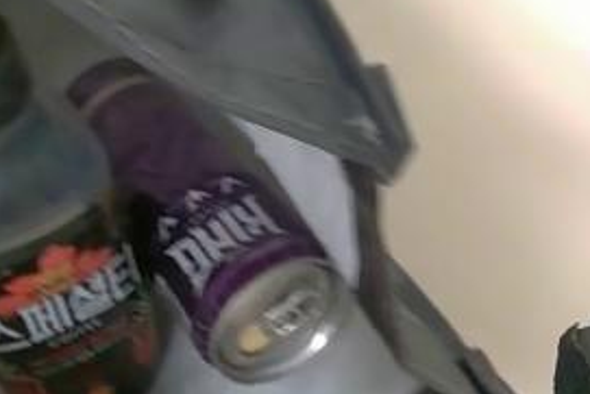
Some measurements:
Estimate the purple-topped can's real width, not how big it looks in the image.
4.4 cm.
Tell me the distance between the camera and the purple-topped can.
27.8 cm.
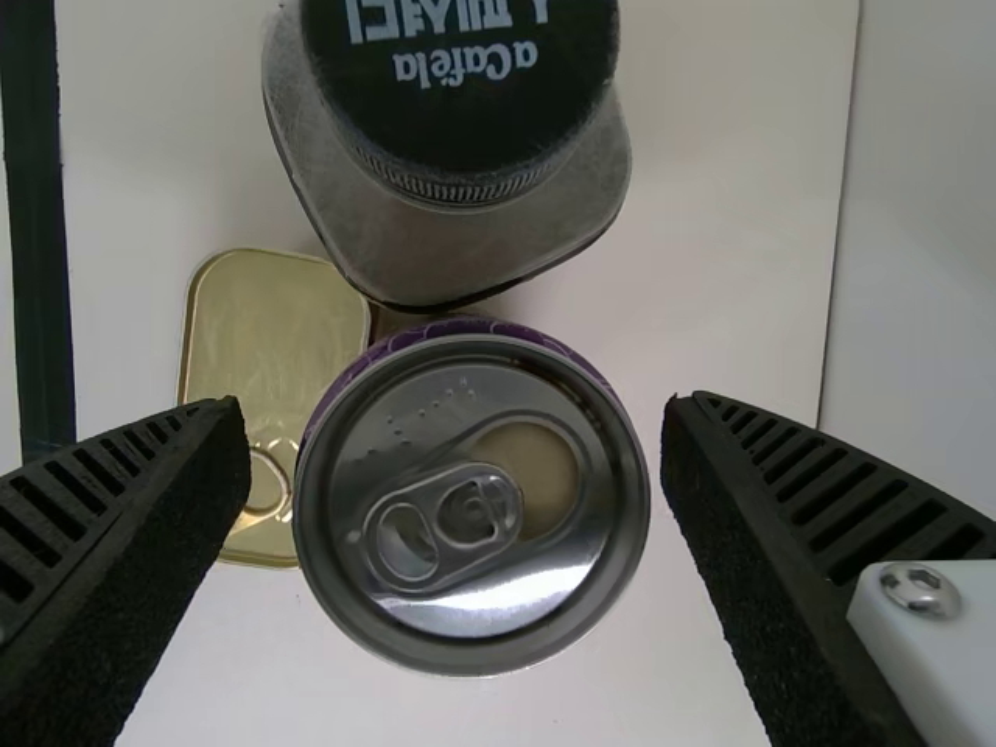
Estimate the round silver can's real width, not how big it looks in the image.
5.5 cm.
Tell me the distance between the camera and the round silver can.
9.3 cm.
